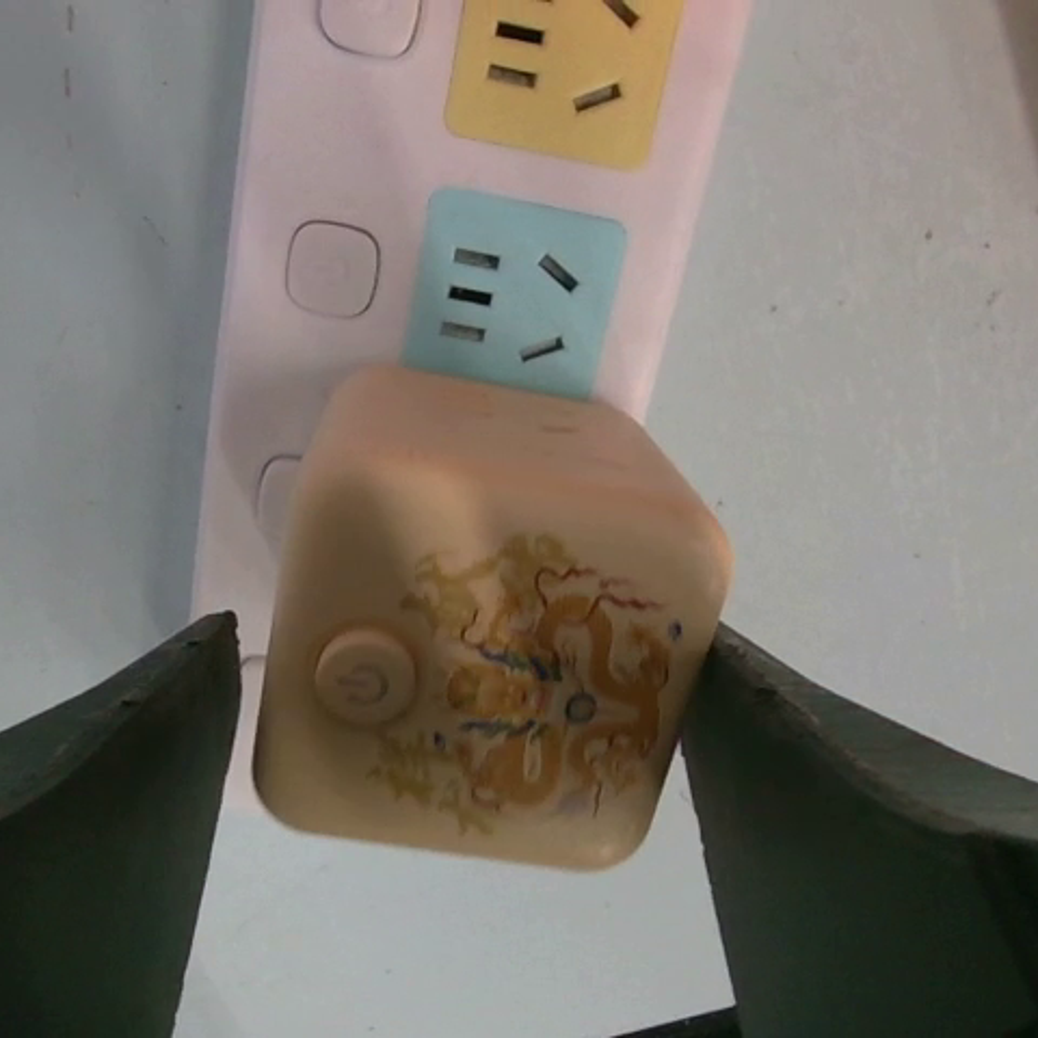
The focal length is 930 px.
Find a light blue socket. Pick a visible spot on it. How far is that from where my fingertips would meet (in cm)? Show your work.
Where the fingertips would meet: pixel (454, 639), depth ≈ 14.9 cm
Light blue socket: pixel (515, 293), depth ≈ 15.9 cm
Ahead = object depth − fingertip depth = 15.9 − 14.9 = 1.0 cm
Right of the fingertips ≈ 1.0 cm
Down from the fingertips ≈ -5.8 cm
Total distance = √(ahead² + right² + down²) = √(1.0² + 1.0² + (-5.8)²) = 6.0 cm
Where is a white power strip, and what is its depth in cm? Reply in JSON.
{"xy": [286, 130], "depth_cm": 15.2}
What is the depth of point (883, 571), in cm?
21.1
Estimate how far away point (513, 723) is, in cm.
11.9
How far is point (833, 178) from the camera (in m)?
0.18
